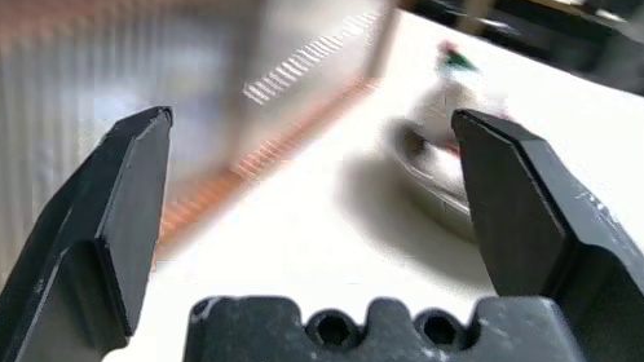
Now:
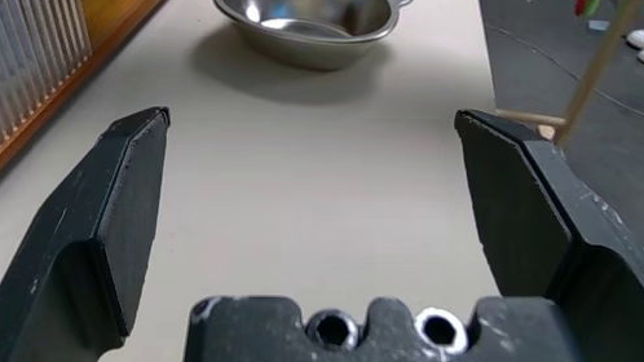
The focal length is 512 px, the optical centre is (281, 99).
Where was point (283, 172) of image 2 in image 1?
hidden
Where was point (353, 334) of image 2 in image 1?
on the gripper
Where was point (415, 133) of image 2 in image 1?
hidden
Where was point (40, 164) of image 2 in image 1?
[193, 251]
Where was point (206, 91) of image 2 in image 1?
[356, 226]
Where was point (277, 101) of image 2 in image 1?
[424, 262]
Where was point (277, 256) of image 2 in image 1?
out of view
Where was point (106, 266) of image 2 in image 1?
on the gripper
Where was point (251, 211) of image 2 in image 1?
out of view
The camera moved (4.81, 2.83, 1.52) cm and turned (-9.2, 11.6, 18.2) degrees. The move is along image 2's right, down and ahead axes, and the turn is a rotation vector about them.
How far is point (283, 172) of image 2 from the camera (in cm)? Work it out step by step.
Same point in image 1: hidden, so can't triangulate
Depth by eye ≈ 29.4 cm
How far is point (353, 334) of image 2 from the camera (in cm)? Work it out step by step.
Same point in image 1: it moves with the camera, so can't triangulate
Depth by eye ≈ 6.0 cm
